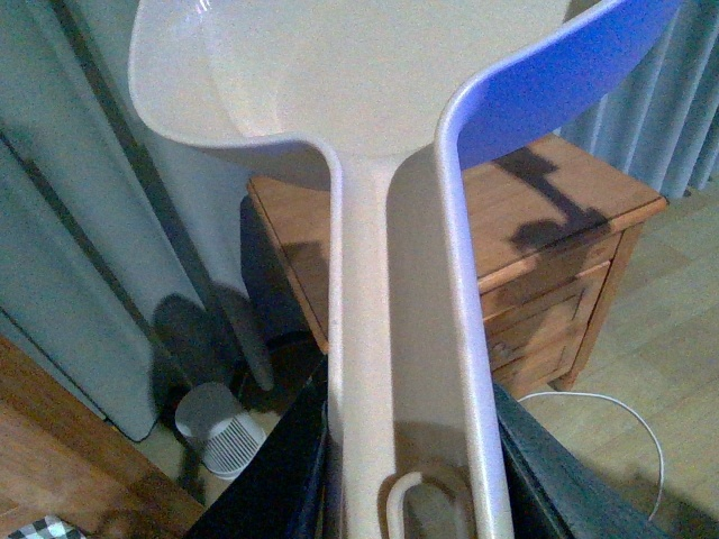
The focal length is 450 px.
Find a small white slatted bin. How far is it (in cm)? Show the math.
Location: (219, 431)
Edges: (194, 449), (242, 409)
Apparent span = √((242 − 194)² + (449 − 409)²) = 62 px
True span ≈ 10.7 cm
Distance = focal length × true span ÷ apparent span = 450 × 10.7 ÷ 62 = 77.7 cm
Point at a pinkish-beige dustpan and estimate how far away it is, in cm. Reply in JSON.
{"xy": [338, 79], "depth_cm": 19.7}
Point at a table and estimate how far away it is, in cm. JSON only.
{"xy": [573, 219], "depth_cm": 56.1}
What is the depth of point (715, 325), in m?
0.96
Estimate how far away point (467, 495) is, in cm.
6.7
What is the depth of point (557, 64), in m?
0.09
